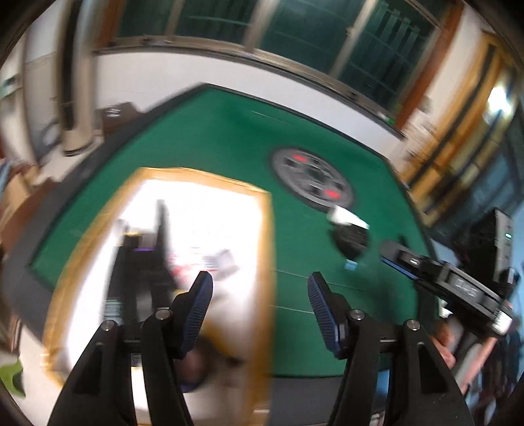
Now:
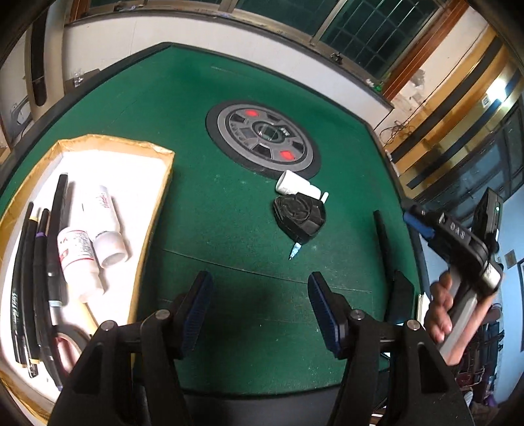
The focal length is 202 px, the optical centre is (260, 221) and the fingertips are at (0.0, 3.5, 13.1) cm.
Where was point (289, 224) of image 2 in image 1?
[345, 245]
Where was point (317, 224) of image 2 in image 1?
[364, 246]
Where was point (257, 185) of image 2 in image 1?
[315, 218]
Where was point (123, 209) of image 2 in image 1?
[225, 234]
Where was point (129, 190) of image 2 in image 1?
[226, 219]
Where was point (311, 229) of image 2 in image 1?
[362, 248]
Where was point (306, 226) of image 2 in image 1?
[358, 247]
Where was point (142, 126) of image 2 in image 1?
[213, 164]
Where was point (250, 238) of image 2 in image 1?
[316, 256]
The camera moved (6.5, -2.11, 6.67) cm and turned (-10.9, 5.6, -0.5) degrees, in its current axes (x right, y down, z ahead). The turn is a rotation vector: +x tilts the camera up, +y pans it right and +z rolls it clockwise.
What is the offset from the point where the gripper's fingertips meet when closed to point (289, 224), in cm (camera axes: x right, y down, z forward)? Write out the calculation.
Same point in image 1: (345, 245)
Lens distortion: too large to triangulate
Estimated depth ≈ 22.7 cm
Right of the camera = (x - centre x) · depth / focal length = (289 - 260) · 22.7 / 202 = 3.3 cm
Down from the camera = (y - centre y) · depth / focal length = (224 - 221) · 22.7 / 202 = 0.3 cm
Offset = (right, down, depth) - fingertips = (3.3, 0.3, 22.7) - (0.0, 3.5, 13.1) = (3.3, -3.2, 9.6) cm
If I closed now, would that point be between the fingertips? no
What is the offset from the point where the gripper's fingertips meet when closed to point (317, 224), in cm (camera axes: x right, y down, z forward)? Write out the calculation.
Same point in image 1: (364, 246)
Lens distortion: too large to triangulate
Estimated depth ≈ 23.1 cm
Right of the camera ≈ 6.7 cm
Down from the camera ≈ 0.3 cm
Offset = (right, down, depth) - fingertips = (6.7, 0.3, 23.1) - (0.0, 3.5, 13.1) = (6.7, -3.2, 10.0) cm
If I closed now, would that point be between the fingertips? no
